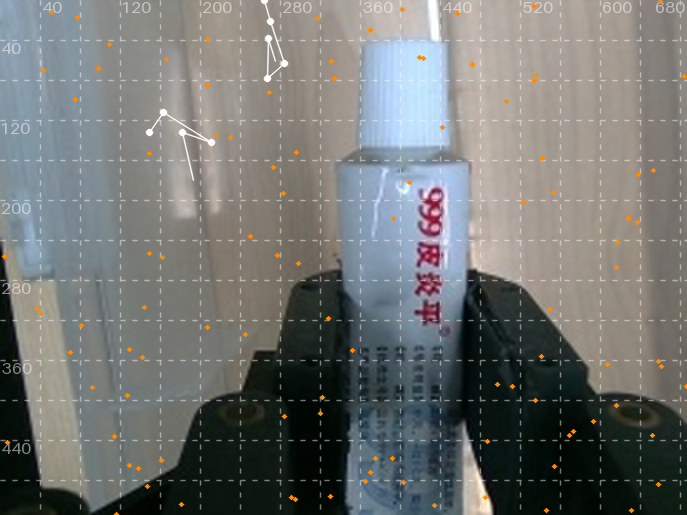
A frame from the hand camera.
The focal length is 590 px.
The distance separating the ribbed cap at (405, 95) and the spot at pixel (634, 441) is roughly 2.3 in.
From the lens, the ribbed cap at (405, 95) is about 3.7 in away.
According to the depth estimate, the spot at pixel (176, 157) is 8.3 in from the camera.
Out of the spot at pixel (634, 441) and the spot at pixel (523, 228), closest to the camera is the spot at pixel (634, 441).
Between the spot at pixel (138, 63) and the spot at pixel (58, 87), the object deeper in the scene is the spot at pixel (138, 63).
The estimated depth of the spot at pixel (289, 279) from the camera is 8.5 in.
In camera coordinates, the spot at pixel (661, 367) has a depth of 8.5 in.
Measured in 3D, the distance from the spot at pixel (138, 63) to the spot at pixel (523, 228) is 5.9 in.
